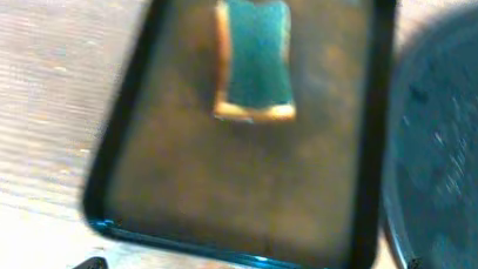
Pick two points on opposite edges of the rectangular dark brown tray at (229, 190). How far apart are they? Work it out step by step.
Actual span ≈ 18.8 cm
Edge pixels: (129, 67), (385, 120)
Span in pixels = sqrt((385 - 129)^2 + (120 - 67)^2) = 261 px
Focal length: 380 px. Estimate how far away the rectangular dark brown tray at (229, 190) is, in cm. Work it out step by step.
Depth = focal length * actual span / span in pixels = 380 * 18.8 / 261 = 27.4 cm
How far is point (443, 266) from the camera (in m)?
0.283
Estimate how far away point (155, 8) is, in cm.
28.7
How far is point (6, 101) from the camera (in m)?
0.268
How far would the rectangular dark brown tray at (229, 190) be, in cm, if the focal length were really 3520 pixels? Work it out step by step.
Depth = focal length * actual span / span in pixels = 3520 * 18.8 / 261 = 253.5 cm
